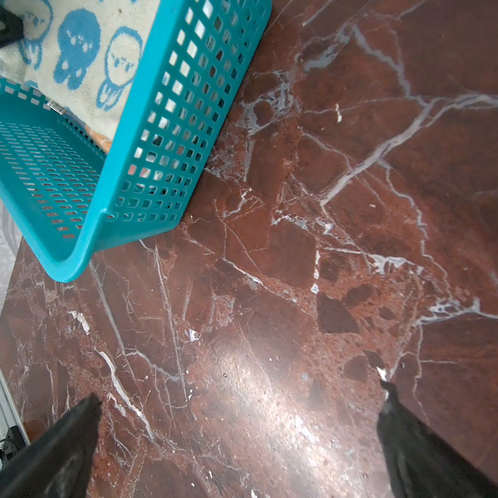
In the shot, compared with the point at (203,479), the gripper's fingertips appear higher.
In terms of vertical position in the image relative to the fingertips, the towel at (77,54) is further up.
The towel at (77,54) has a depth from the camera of 261 mm.
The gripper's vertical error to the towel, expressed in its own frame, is 123 mm up.
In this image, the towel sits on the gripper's left.
